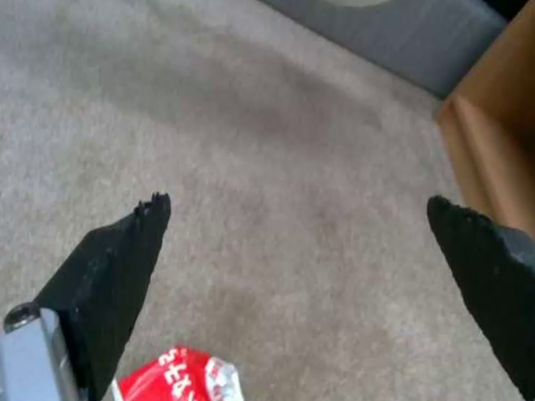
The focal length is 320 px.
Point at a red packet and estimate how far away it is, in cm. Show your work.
Location: (177, 388)
Edges: (114, 398), (237, 373)
Span in the image = √((237 - 114)² + (398 - 373)²) = 126 px
Real span ≈ 10.5 cm
Depth = focal length · real span / span in the image = 320 · 10.5 / 126 = 26.7 cm
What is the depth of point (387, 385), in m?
0.39
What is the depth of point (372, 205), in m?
0.53
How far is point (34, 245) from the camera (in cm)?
29.4
